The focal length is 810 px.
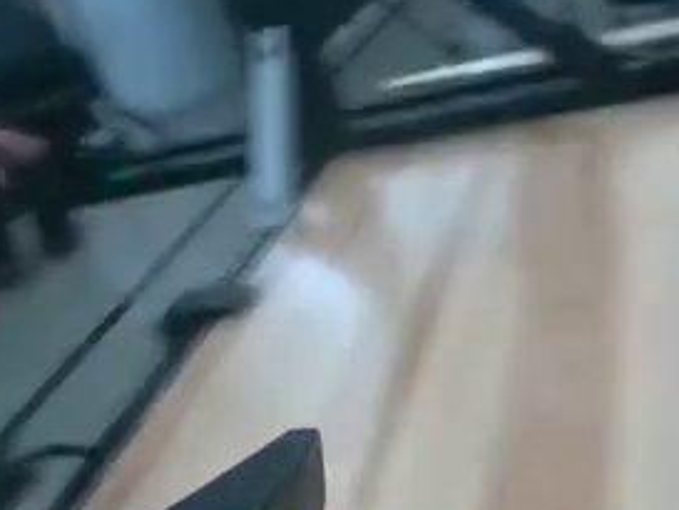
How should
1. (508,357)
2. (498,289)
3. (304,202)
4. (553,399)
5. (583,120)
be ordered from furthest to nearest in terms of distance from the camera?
(304,202)
(583,120)
(498,289)
(508,357)
(553,399)

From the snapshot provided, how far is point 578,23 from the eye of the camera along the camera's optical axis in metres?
0.558

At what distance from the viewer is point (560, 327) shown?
361 mm

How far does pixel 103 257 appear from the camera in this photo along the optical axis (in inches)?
24.99

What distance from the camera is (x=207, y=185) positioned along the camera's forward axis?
0.703m

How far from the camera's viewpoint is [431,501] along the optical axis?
29.4cm

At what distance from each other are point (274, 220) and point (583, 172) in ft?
0.709

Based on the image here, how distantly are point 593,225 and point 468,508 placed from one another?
204mm

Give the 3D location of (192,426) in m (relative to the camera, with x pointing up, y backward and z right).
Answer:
(-0.083, -0.393, -0.069)

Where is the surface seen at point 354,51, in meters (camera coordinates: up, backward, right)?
(0.157, -0.643, 0.014)

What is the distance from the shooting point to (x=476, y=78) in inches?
25.79

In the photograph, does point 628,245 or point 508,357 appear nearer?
point 508,357

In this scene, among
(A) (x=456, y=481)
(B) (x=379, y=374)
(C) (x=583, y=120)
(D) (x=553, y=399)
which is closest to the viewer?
(A) (x=456, y=481)

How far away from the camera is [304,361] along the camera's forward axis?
41.1 cm

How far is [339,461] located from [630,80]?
370mm

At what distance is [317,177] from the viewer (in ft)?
2.096

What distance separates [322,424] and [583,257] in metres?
0.159

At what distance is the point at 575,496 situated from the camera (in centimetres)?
27.1

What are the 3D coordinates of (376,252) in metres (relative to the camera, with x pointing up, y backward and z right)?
(0.001, -0.492, 0.024)

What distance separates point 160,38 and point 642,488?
11.769 ft

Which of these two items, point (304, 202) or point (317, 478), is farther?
point (304, 202)

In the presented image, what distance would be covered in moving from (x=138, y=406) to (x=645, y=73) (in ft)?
1.311

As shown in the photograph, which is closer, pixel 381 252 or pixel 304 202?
pixel 381 252
